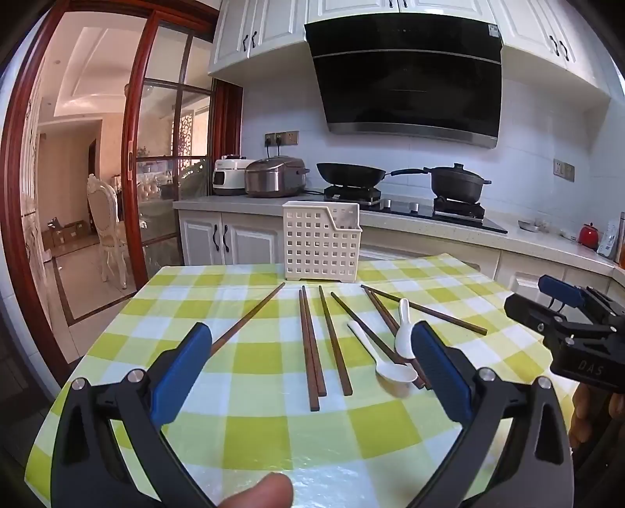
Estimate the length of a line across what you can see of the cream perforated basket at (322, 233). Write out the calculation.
Physical span: about 14.0 cm
Edges: (284, 239), (359, 242)
Apparent span = sqrt((359 - 284)^2 + (242 - 239)^2) = 75 px
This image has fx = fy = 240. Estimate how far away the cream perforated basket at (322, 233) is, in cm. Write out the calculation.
Distance from the camera = focal length * physical span / apparent span = 240 * 14.0 / 75 = 44.8 cm
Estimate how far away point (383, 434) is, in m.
0.162
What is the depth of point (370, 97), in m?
0.953
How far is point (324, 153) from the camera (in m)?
1.336
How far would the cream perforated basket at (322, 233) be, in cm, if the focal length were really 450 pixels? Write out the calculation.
Distance from the camera = focal length * physical span / apparent span = 450 * 14.0 / 75 = 84.0 cm
